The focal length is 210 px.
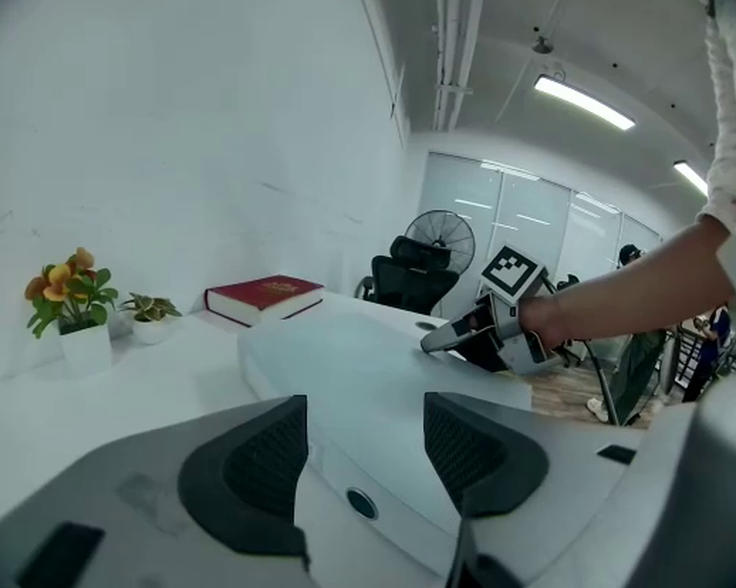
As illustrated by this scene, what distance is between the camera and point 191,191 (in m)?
0.310

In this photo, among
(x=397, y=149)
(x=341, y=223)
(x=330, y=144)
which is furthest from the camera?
(x=397, y=149)

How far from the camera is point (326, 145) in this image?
728 mm

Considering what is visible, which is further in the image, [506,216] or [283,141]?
[506,216]

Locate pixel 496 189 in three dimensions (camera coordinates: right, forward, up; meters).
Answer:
(1.751, 2.503, 1.413)

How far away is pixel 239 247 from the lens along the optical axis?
1.567ft

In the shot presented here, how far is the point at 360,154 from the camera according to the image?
1.084 m

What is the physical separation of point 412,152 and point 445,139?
1.639 feet

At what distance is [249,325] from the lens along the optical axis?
388mm

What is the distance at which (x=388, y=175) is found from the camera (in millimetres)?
1856

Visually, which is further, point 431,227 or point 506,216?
point 506,216

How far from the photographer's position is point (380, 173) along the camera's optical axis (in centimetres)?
155.2

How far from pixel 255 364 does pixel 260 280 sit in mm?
411

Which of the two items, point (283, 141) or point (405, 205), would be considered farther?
point (405, 205)

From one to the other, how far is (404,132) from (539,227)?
2201mm

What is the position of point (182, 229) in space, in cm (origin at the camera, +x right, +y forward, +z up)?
(-34.8, 31.7, 12.2)

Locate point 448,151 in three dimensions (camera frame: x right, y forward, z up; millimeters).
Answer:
(1104, 2510, 1942)

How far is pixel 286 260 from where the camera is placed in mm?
693

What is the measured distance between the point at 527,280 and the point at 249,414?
0.281 metres

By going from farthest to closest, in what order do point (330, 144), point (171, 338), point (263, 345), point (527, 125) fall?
point (527, 125) → point (330, 144) → point (171, 338) → point (263, 345)

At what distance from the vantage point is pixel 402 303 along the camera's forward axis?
142.3 centimetres

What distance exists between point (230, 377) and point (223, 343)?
0.096 m

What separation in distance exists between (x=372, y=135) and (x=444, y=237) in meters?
1.330
